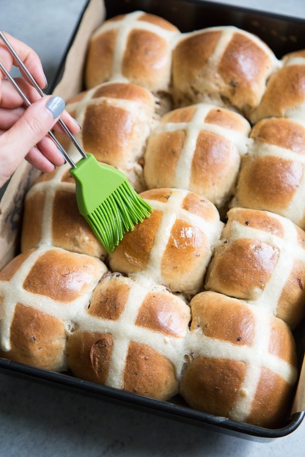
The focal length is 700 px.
Judging by the image, how wide do you think the glazed bun at x=239, y=362 is?
A. 30.6 cm
B. 60.6 cm
C. 7.8 cm
D. 15.5 cm
C.
What's the minimum gripper opening that fits around the green silicone brush at x=107, y=200?
A. 2.1 cm
B. 3.8 cm
B.
Let me know the depth of the glazed bun at x=239, y=362.
A. 182.5 cm
B. 43.5 cm
C. 70.2 cm
D. 113.2 cm
B.
